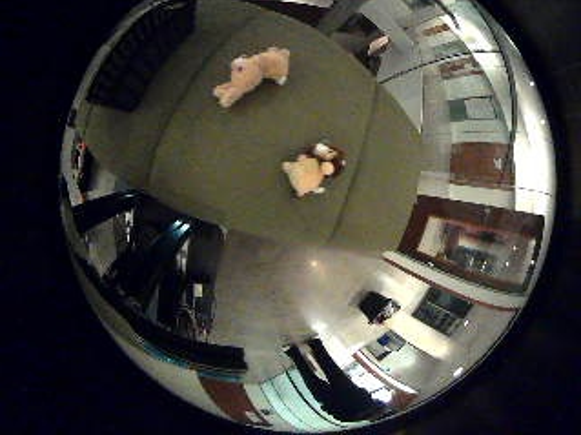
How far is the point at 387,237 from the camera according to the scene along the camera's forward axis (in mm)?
577

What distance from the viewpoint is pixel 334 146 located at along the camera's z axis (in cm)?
34.9

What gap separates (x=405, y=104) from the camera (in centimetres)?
136.2

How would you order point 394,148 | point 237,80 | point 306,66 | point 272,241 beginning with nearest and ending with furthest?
1. point 237,80
2. point 306,66
3. point 394,148
4. point 272,241

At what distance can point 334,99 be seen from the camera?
297mm

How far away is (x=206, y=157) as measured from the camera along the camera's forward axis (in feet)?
0.885

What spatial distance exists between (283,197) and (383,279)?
2110 mm

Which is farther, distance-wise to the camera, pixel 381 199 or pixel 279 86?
pixel 381 199

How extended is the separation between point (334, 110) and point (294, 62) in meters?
0.195

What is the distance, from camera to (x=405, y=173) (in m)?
0.498

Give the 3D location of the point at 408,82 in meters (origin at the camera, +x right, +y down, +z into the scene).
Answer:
(2.533, -2.717, 1.204)

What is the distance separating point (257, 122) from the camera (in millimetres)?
270

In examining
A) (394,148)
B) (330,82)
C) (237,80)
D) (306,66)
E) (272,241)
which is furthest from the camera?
(272,241)

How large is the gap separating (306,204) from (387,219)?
16.56 inches

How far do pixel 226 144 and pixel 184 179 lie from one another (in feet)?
0.438

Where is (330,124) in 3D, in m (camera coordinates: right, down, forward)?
(0.115, -0.268, 0.323)

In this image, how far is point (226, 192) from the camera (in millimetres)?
312

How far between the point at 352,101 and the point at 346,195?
0.334m

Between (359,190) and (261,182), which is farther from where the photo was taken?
(359,190)

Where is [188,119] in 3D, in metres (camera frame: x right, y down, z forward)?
(-0.254, -0.211, 0.221)

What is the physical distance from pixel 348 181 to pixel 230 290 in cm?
104.7

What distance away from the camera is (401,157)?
460 millimetres

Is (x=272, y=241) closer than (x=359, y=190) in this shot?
No
